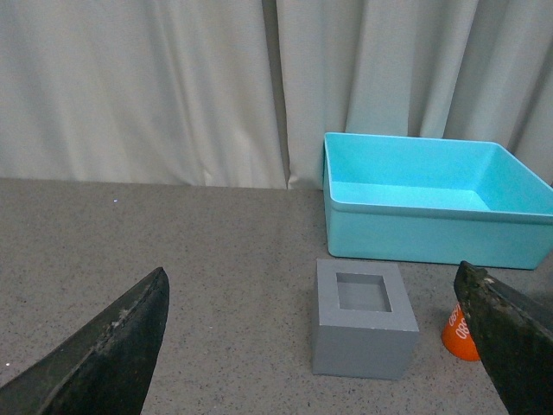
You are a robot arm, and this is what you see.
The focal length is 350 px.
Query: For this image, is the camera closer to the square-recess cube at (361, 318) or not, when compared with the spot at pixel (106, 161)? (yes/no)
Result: Yes
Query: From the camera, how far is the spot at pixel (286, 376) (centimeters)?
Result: 35.3 cm
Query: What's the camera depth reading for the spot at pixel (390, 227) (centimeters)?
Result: 45.9 cm
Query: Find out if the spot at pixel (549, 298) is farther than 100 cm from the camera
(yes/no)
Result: No
